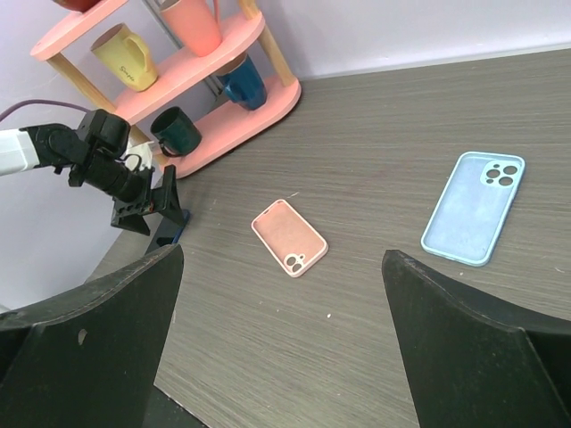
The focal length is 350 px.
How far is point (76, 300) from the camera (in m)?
0.085
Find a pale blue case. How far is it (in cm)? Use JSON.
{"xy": [465, 226], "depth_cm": 44.5}
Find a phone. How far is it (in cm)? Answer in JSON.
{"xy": [296, 245], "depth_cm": 55.4}
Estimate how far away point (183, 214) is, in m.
0.683
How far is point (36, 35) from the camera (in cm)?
69.0
